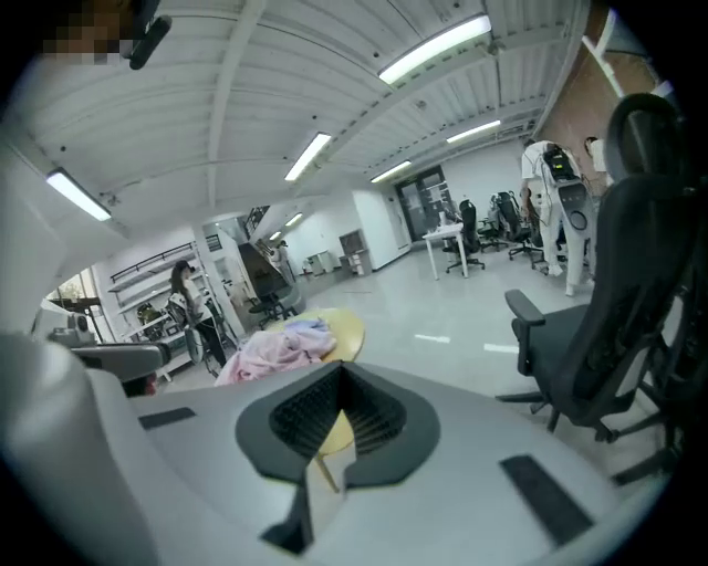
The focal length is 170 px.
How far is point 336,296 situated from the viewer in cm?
364.5

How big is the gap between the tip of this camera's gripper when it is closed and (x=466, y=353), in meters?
1.404

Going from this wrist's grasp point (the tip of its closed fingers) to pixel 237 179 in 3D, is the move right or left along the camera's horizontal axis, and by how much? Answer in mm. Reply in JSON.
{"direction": "left", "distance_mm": 1964}

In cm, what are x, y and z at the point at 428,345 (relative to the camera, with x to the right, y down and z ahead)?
(73.3, 54.3, 132.7)

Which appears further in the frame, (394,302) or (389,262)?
(389,262)

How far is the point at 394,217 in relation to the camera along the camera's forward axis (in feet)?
16.894

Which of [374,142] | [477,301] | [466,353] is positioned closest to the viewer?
[466,353]

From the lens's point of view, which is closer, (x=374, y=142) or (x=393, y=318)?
(x=393, y=318)

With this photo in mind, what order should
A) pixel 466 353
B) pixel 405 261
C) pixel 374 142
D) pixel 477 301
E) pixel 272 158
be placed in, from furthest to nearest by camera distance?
pixel 405 261, pixel 374 142, pixel 272 158, pixel 477 301, pixel 466 353

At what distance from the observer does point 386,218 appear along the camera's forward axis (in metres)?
4.909

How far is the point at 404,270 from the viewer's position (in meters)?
3.797

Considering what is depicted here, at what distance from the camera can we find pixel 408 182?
190.66 inches

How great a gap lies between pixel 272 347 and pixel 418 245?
603.1 centimetres

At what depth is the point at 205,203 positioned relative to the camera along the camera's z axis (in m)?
2.676

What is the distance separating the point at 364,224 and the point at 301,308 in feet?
11.329

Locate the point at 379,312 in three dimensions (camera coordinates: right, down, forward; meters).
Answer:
(0.489, 0.402, 2.294)

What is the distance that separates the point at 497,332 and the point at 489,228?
9.724 ft

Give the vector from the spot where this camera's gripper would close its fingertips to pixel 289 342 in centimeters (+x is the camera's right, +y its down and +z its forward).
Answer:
(-14.7, 10.8, 32.7)

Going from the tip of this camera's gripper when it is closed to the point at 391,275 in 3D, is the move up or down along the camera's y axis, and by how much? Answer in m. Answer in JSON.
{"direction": "up", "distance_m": 0.237}

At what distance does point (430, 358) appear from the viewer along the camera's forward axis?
3.855 feet

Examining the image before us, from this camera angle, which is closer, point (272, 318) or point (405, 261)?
point (272, 318)

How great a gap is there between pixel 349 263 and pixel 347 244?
561mm

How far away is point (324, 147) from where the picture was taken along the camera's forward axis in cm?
255.7

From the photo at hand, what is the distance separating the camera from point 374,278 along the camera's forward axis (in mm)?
4065

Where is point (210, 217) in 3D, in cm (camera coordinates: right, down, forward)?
(-279.1, -138.8, 278.4)

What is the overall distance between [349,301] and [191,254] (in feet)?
10.173

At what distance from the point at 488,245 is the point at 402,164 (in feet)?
8.936
